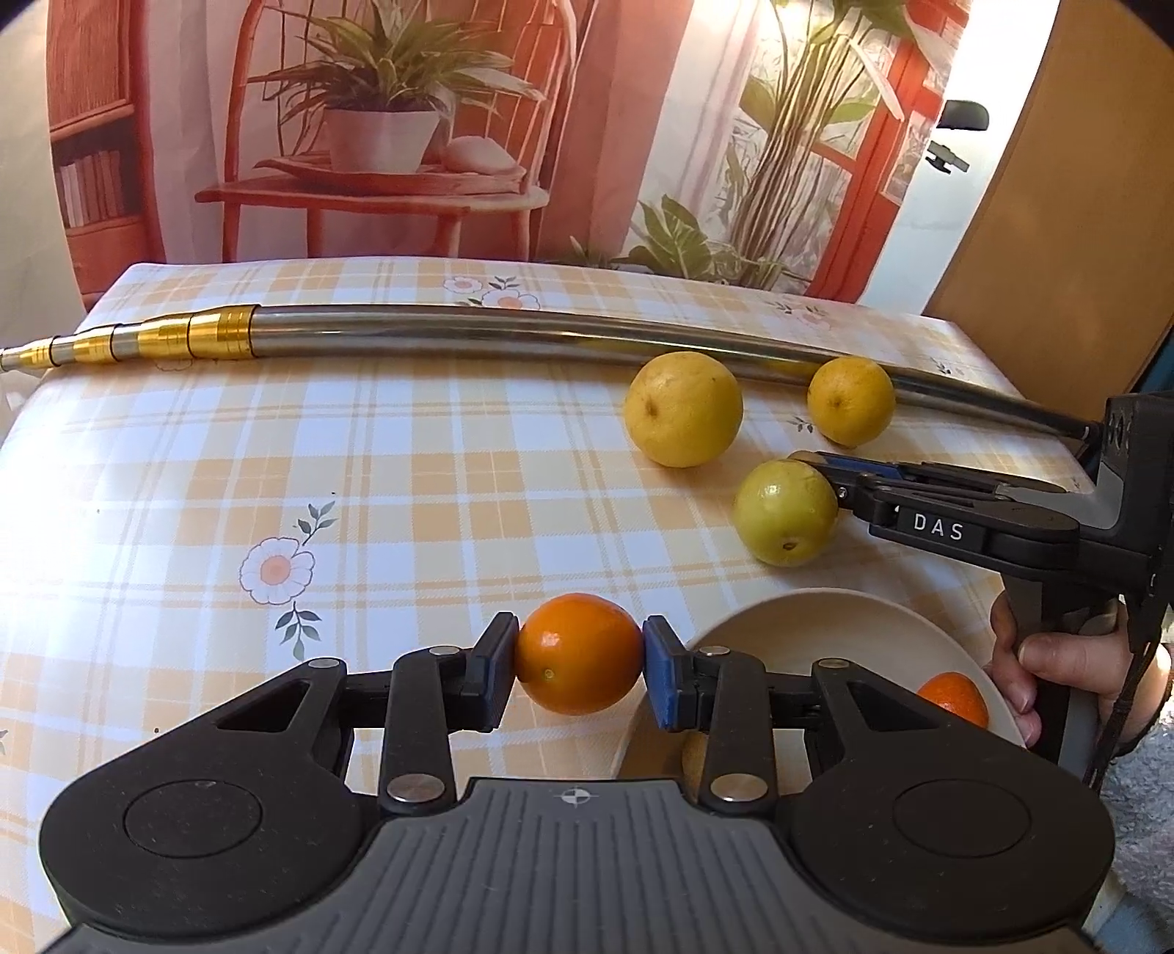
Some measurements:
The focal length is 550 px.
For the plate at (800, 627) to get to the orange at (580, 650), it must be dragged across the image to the left.
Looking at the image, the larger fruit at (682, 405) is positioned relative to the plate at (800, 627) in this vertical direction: up.
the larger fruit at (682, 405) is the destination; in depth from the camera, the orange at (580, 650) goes farther
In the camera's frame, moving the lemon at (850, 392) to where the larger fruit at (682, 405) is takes 0.111 m to the left, 0.020 m down and 0.051 m back.
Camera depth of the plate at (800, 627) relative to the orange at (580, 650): farther.
